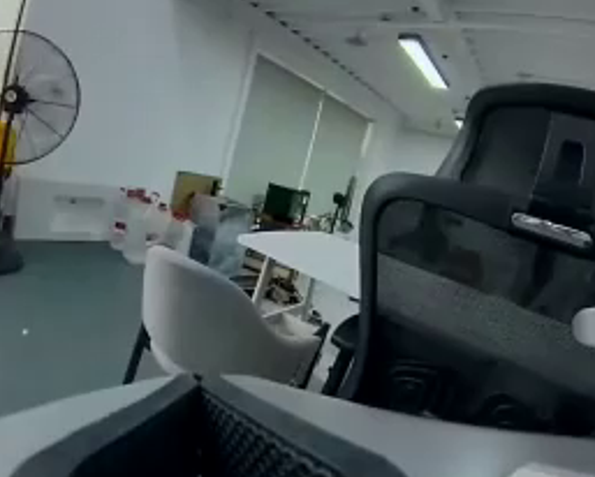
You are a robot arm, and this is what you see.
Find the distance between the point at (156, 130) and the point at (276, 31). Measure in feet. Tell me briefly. Just about 6.6 ft.
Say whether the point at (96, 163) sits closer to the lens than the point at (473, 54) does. Yes
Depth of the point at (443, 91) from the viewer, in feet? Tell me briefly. Somewhere near 15.7 ft.
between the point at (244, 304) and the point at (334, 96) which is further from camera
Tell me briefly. The point at (334, 96).
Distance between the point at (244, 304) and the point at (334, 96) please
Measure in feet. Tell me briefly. About 17.1 ft.
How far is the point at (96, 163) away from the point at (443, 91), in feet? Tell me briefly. Roughly 15.2 ft.
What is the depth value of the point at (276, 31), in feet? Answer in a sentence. It's roughly 12.5 ft from the lens.
